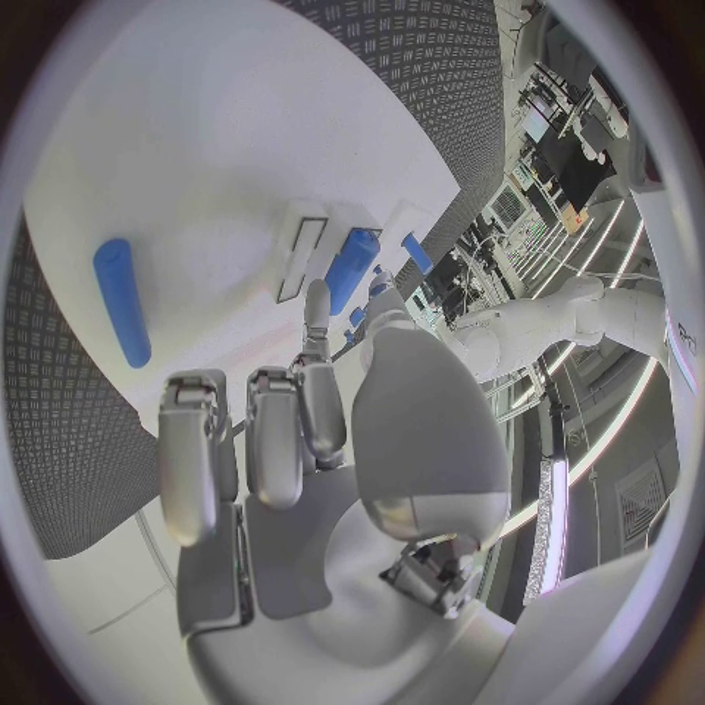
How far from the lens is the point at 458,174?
0.196 meters

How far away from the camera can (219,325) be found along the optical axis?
121 mm

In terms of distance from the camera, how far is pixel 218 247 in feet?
0.264

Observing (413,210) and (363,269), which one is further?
(413,210)

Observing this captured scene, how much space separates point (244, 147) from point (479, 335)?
375mm

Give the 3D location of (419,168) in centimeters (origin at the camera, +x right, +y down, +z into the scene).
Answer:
(6.6, -13.1, 13.9)

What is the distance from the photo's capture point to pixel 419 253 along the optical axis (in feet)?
0.706

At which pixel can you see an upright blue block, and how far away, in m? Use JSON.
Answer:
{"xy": [351, 268], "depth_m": 0.131}

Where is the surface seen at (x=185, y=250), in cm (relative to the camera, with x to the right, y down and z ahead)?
(-7.2, -3.7, 6.8)

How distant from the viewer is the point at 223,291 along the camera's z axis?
10.4 centimetres

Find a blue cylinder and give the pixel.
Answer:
[122, 301]

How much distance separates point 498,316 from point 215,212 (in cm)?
42.3

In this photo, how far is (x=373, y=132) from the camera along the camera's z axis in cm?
8.7

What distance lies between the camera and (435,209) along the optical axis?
0.229 meters

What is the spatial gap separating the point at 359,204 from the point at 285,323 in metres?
0.108

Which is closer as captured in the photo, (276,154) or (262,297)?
(276,154)

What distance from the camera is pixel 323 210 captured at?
10.4cm

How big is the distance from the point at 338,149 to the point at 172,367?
157 mm

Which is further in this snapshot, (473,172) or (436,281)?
(436,281)
